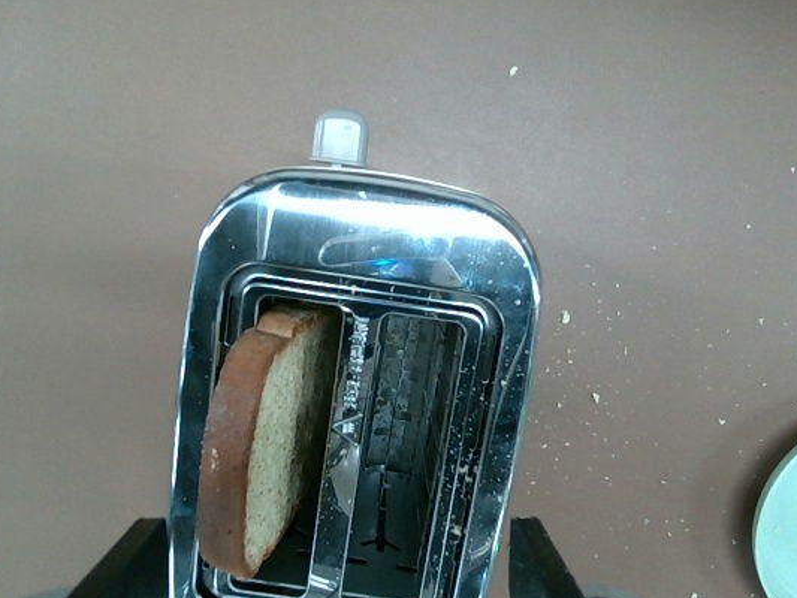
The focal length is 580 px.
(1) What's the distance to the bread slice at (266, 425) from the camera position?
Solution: approximately 0.220 meters
